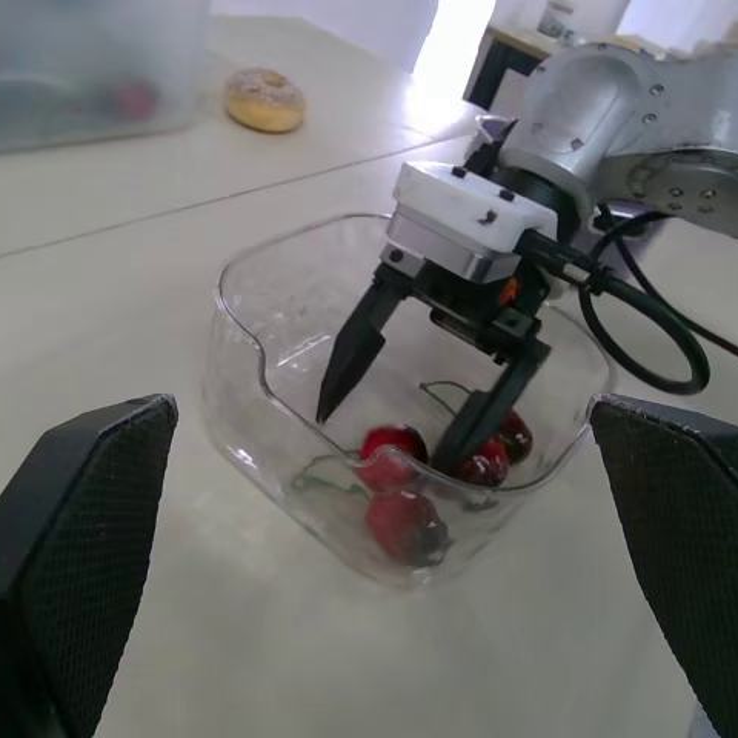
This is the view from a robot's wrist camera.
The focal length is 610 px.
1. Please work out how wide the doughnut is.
7.6 cm
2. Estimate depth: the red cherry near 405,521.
22.2 cm
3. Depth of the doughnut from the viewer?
54.1 cm
